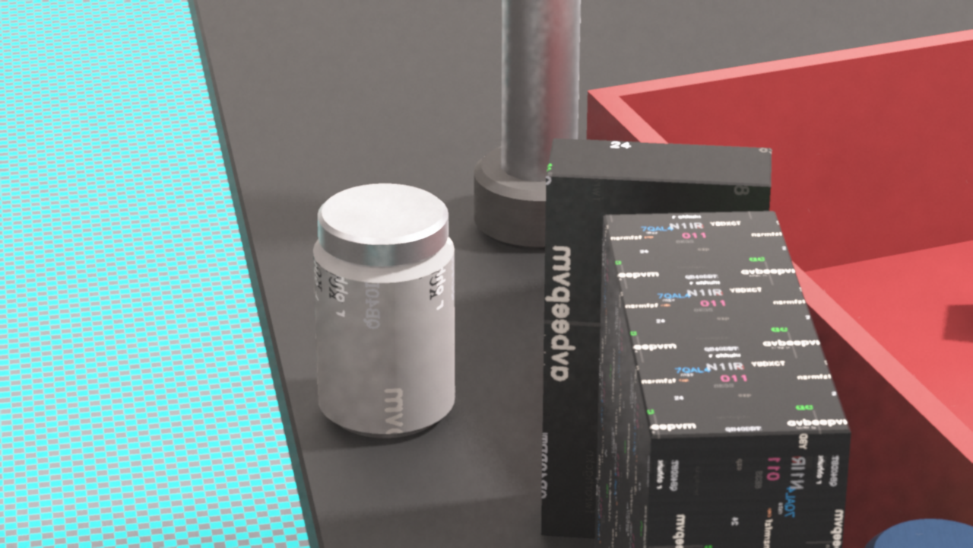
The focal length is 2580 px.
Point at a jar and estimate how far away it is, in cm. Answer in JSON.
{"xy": [385, 310], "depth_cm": 116.3}
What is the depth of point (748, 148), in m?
1.070
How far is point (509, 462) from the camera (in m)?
1.183
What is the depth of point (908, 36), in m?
1.627
